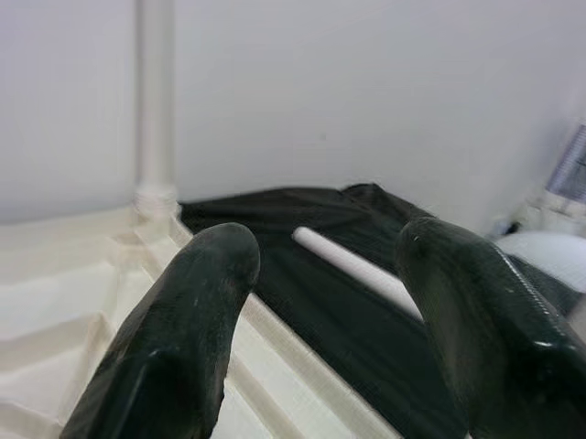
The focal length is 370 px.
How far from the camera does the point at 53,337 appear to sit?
268 mm

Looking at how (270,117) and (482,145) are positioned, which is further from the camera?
(482,145)

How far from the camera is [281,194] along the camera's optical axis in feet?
1.938

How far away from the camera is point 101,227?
0.379 metres

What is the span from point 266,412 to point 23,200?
12.68 inches

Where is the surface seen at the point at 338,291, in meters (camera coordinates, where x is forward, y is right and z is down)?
(0.430, 0.044, 0.082)

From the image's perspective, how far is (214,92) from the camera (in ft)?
1.496

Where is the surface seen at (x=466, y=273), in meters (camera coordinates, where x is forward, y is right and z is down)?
(0.069, 0.031, 0.010)

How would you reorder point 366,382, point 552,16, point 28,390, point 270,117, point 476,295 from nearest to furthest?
point 476,295, point 28,390, point 366,382, point 270,117, point 552,16

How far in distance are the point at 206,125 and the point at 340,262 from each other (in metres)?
0.243

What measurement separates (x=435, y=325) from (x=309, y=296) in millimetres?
334

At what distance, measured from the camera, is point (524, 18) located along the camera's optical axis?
79.8cm

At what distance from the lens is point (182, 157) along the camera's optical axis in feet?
1.542

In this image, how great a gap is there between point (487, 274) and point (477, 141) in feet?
3.079

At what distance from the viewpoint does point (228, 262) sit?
80 millimetres

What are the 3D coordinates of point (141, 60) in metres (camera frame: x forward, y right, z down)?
(0.379, -0.165, -0.166)

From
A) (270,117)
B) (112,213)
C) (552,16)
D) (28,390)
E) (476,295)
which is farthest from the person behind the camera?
(552,16)

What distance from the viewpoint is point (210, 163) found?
0.502 metres

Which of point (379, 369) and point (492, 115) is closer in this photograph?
point (379, 369)

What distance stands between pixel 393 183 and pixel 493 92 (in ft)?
1.063

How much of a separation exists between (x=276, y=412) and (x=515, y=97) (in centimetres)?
94.0

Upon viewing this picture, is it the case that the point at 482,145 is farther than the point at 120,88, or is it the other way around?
the point at 482,145

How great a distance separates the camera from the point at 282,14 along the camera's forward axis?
46.3 centimetres
